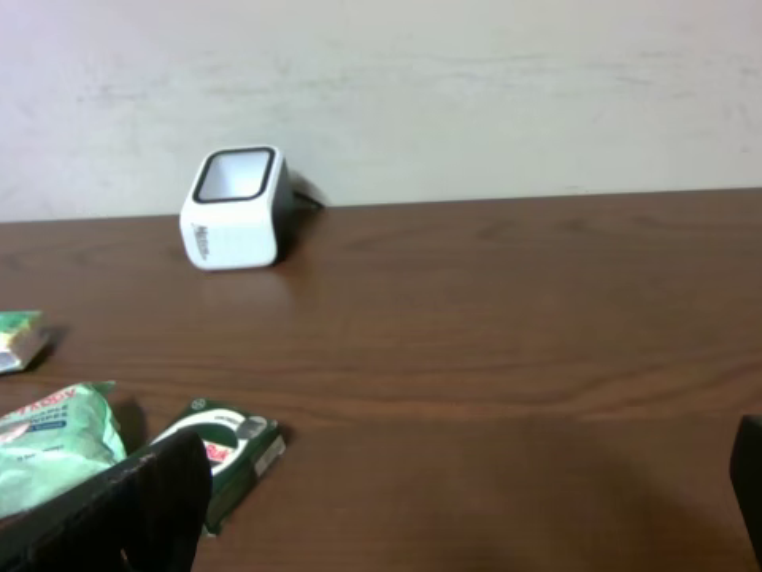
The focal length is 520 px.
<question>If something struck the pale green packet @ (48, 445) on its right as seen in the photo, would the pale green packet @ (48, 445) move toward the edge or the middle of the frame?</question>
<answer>The edge</answer>
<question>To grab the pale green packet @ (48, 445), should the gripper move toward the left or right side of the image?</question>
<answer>Left</answer>
